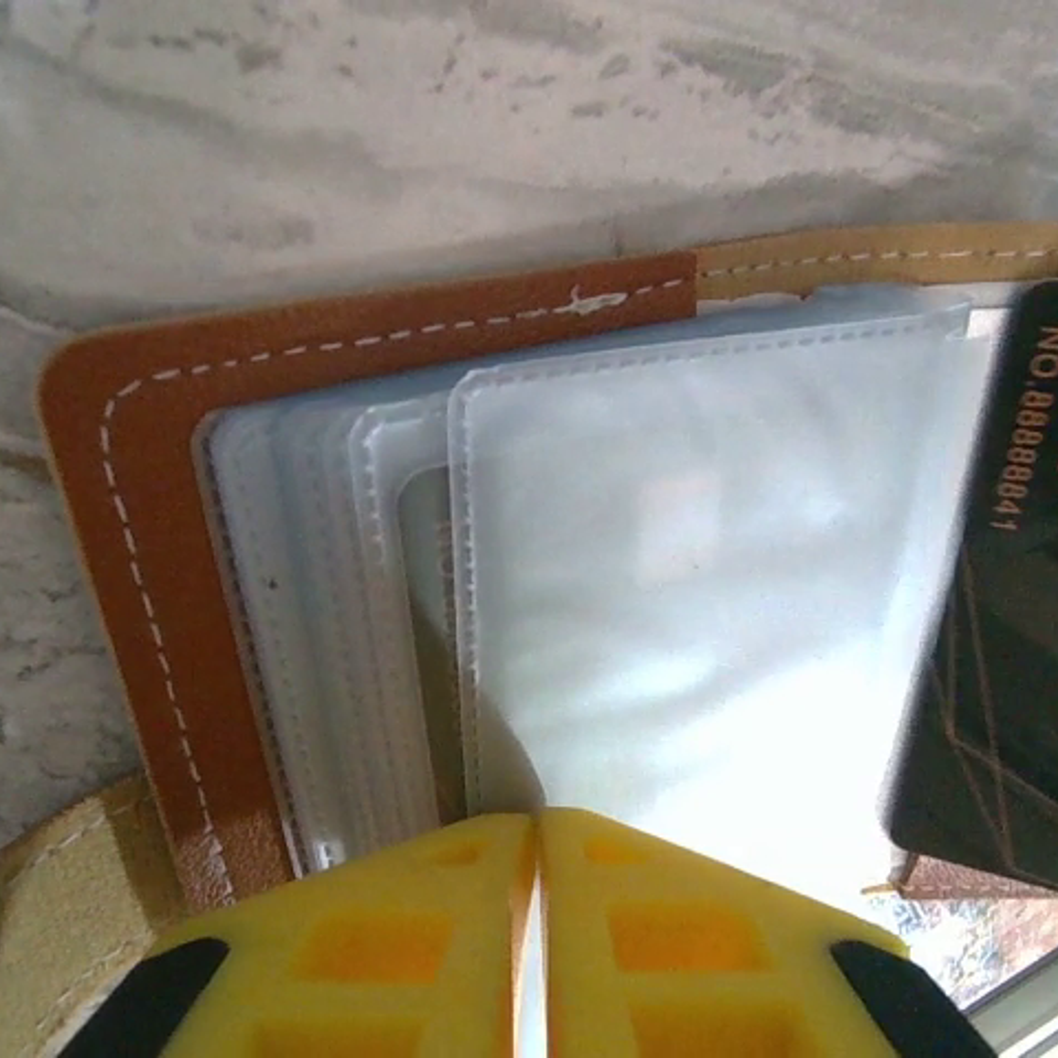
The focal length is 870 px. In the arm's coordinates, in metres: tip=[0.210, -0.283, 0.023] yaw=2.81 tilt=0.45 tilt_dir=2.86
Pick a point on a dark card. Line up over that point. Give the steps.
Dark card: pixel (1056, 759)
Spot straight below the gripper: (482, 785)
Offset right in the picture ≈ 0.070 m
Offset up in the picture ≈ -0.003 m
Picture right, in the arm's axes = (cos(yaw), sin(yaw)) = (cos(2.81), sin(2.81)) = (-0.946, 0.326)
Picture up, in the arm's axes = (-sin(yaw), cos(yaw)) = (-0.326, -0.946)
Move = offset right × picture right + offset up × picture up = 0.070 × (-0.946, 0.326) + (-0.003) × (-0.326, -0.946) = (-0.065, 0.026) m
New position = tip + move = (0.210, -0.283) + (-0.065, 0.026) = (0.145, -0.257) m
Distance to move = √((-0.065)² + 0.026²) = 0.070 m
Lined up already (within 0.02 m)? 0.070 ≥ 0.02, so no
